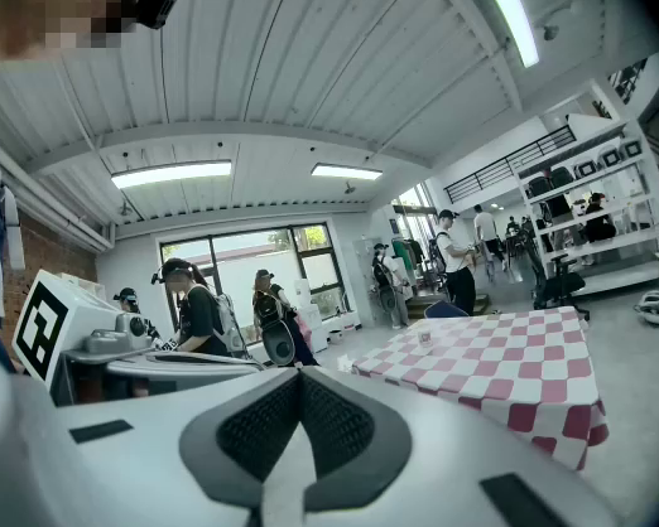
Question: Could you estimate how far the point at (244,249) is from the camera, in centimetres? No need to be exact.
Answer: It's 351 cm away.

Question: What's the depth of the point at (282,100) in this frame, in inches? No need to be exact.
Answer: About 59 in.

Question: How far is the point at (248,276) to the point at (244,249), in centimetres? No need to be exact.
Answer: Roughly 57 cm in a straight line.

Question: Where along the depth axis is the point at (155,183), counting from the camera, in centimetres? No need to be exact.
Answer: Roughly 175 cm.

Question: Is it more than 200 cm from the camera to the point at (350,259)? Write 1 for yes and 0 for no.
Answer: 1

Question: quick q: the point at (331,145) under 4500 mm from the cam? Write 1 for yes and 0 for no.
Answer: 1

